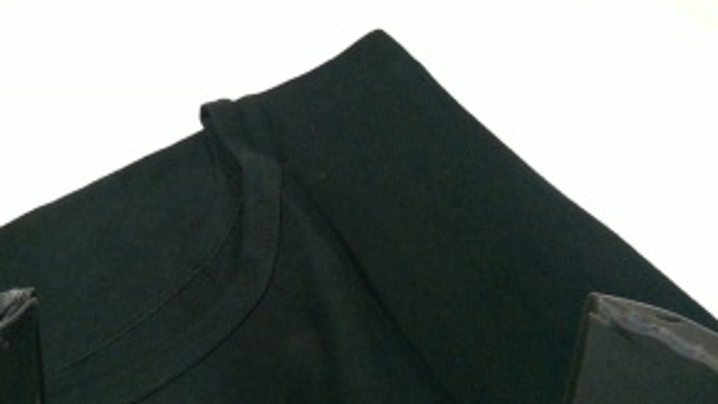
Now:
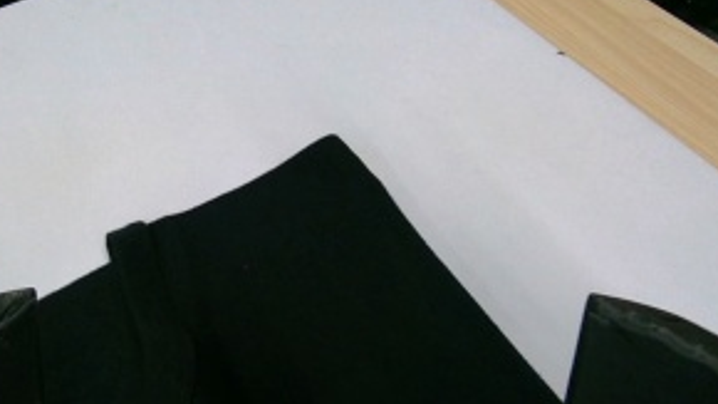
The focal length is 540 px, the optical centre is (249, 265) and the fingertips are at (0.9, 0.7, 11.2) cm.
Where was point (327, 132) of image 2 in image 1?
[374, 27]
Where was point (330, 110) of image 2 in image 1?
[374, 5]
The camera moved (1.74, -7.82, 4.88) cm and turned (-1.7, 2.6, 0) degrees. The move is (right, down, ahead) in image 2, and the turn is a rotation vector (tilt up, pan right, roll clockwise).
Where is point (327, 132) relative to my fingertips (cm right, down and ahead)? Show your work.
Same point in image 1: (374, 27)
Lens distortion: small
With the camera's turn undone = (374, 27) rotated by (1.7, -2.6, 0) degrees = (350, 10)
Disparity in y = 10 - 132 = -122 px
Pixels from centre = 10 - 265 = -255 px
Depth = (focal length · move down - pixels from centre · move ahead) / disparity = (540 · (-7.82) - (-255) · 4.88) / (-122) = (-4222.8 - (-1244.4)) / (-122) = -2978.4 / (-122) = 24.4 cm
Right of the camera = (x - centre x) · depth / focal length = (327 - 249) · 24.4 / 540 = 3.5 cm
Down from the camera = (y - centre y) · depth / focal length = (132 - 265) · 24.4 / 540 = -6.0 cm
Offset = (right, down, depth) - fingertips = (3.5, -6.0, 24.4) - (0.9, 0.7, 11.2) = (2.6, -6.7, 13.2) cm
Between the fingers? no
